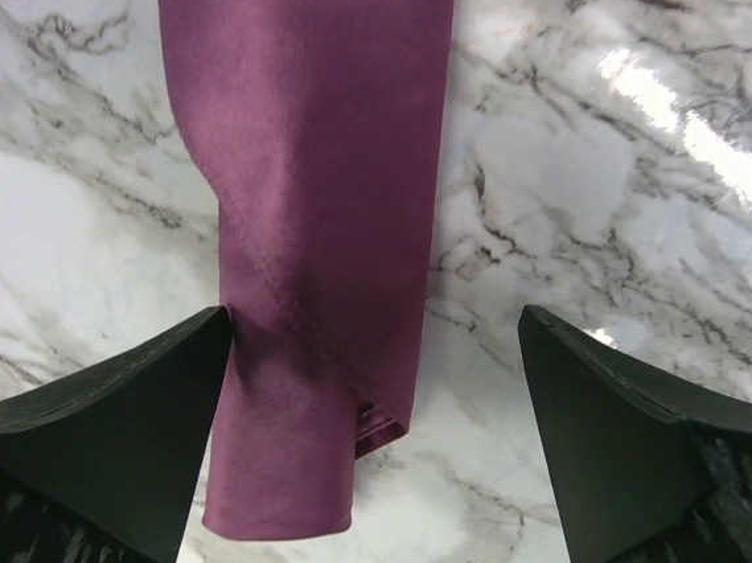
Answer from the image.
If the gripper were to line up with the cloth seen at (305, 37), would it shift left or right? Left
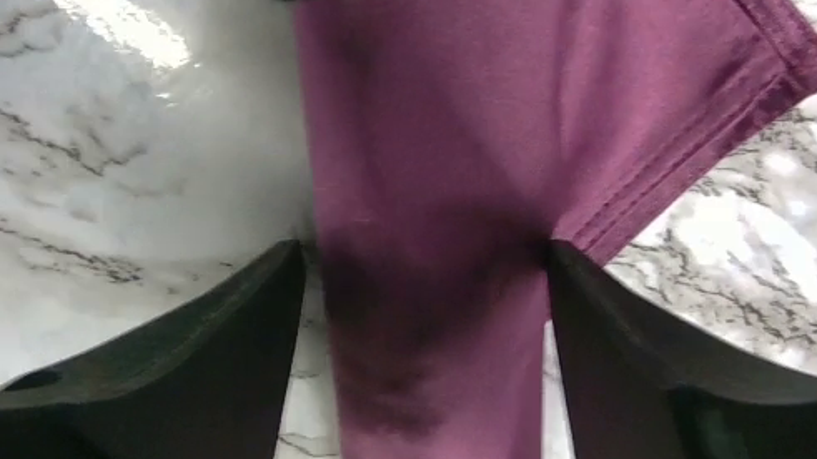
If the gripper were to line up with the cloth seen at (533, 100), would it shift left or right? Right
